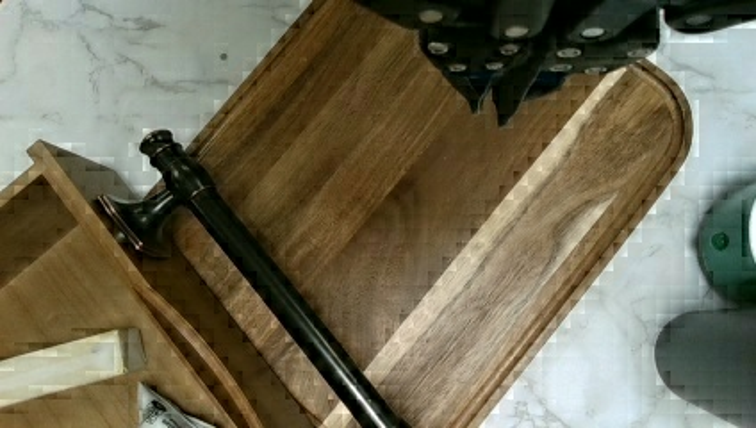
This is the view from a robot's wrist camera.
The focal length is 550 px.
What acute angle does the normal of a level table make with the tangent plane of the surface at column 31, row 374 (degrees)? 88°.
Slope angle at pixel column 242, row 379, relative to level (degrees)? 85°.
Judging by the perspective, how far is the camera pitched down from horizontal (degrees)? 82°.
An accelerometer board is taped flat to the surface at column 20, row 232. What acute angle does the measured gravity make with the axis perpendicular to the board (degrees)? 89°.
